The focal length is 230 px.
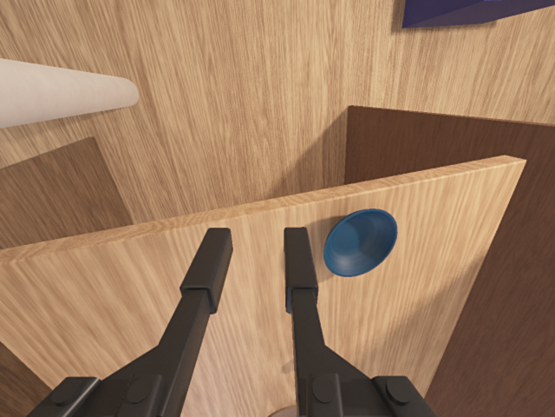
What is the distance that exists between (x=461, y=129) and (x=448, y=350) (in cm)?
67.1

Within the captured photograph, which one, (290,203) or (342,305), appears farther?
(342,305)

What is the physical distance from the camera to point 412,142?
0.715 m

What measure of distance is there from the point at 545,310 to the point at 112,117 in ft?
4.304

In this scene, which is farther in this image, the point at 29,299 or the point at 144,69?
the point at 144,69

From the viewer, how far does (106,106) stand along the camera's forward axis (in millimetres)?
590

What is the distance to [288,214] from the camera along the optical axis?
249mm

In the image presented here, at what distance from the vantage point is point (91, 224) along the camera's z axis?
2.387ft

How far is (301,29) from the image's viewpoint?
854 mm

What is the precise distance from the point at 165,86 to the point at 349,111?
74.9 centimetres

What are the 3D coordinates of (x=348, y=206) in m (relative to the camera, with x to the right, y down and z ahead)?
(0.081, -0.002, 0.264)

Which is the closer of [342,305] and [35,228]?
[342,305]

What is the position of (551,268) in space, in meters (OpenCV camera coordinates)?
(0.531, 0.115, 0.446)

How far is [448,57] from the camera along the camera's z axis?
40.86 inches

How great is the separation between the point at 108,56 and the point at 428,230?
102.7 cm

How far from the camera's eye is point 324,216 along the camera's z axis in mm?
263

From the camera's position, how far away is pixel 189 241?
234mm
